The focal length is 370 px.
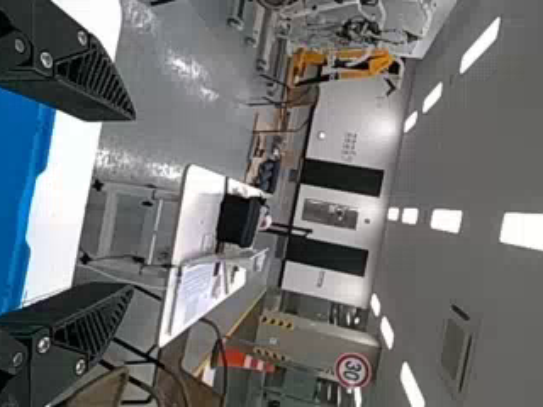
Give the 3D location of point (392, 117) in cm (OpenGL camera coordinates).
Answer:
(295.8, 209.9, -905.4)

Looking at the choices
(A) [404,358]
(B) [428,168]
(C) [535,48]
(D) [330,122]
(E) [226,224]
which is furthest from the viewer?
(D) [330,122]

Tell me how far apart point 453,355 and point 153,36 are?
4.095 meters

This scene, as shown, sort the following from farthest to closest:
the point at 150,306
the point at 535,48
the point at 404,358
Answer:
the point at 404,358, the point at 535,48, the point at 150,306

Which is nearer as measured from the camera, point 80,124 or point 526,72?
point 80,124

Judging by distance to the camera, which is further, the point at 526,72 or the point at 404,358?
the point at 404,358

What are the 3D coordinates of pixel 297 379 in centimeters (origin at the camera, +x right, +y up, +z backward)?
(70.6, -478.8, -1000.8)

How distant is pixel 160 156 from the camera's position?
2490 millimetres

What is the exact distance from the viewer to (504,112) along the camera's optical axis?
382.7 cm

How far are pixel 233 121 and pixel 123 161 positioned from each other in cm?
194.1

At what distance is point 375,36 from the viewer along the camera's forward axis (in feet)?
12.324

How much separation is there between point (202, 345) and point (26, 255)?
426.7cm

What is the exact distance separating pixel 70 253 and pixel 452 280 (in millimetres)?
4600

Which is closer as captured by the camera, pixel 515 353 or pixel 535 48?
pixel 515 353

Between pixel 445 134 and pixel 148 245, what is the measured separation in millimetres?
5057

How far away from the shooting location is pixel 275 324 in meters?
7.723

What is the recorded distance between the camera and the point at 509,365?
2906 millimetres

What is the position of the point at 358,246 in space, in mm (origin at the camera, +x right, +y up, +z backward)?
(2204, -1100, -9394)

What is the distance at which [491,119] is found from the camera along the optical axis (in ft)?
13.595

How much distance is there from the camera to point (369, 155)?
916.3cm

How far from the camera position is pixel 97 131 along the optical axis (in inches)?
23.37

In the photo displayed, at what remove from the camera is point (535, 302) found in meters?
2.734

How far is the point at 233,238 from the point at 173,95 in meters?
1.500
